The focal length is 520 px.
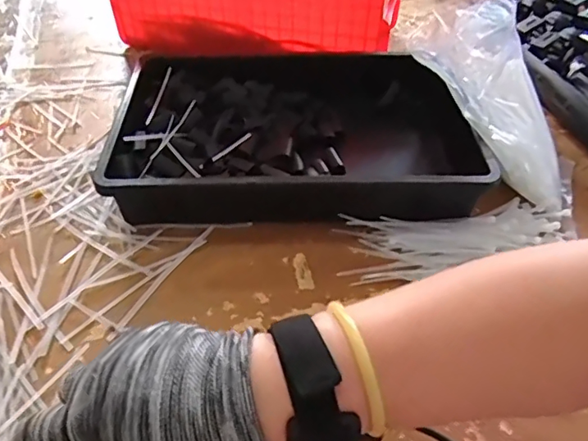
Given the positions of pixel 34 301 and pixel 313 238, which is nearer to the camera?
pixel 34 301

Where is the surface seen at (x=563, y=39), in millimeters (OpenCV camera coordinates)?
(335, -224, 642)

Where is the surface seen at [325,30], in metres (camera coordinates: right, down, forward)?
(0.041, -0.250, 0.683)

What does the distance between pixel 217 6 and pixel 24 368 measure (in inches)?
19.80

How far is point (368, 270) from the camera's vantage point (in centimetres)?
47.0

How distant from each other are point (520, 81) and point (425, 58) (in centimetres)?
11.3

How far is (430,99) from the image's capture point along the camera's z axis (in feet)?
2.014

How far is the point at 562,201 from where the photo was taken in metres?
0.506

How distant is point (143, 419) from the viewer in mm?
244

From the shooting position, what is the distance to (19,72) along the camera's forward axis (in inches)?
27.70

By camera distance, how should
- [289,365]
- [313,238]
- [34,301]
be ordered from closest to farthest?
[289,365]
[34,301]
[313,238]

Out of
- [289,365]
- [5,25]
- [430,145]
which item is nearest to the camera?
[289,365]

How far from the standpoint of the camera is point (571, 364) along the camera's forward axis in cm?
25.2

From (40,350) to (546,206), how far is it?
46.9cm

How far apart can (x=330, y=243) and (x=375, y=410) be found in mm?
254

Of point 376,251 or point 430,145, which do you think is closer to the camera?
point 376,251

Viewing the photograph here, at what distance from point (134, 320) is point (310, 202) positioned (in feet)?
0.622

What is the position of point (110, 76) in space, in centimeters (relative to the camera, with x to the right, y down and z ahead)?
(-25.1, -19.7, 70.8)

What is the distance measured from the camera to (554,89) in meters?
0.610

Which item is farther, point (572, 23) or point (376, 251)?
point (572, 23)

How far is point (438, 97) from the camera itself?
1.983ft

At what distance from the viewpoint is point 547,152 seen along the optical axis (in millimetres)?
531

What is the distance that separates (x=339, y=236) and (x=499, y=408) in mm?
259
